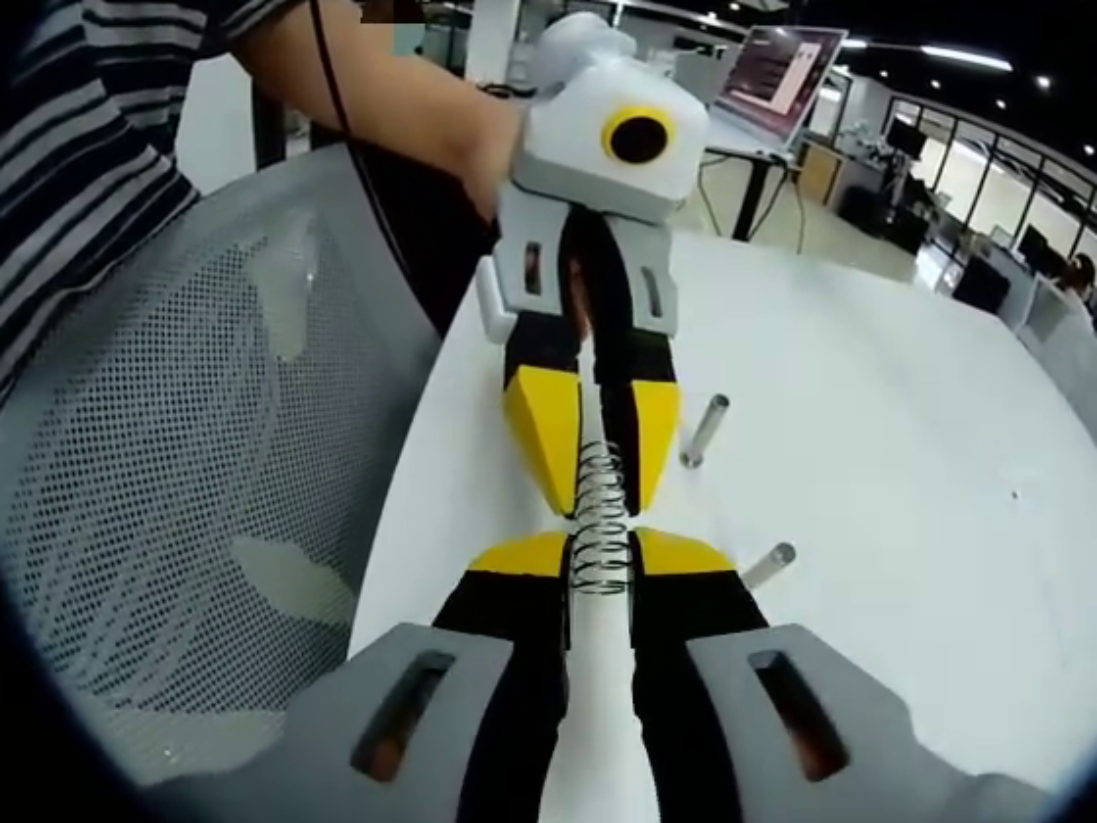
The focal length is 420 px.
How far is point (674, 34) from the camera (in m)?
4.41
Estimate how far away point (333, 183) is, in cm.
23.3
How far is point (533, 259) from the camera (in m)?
0.16
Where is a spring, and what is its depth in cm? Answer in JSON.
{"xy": [602, 549], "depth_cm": 11.8}
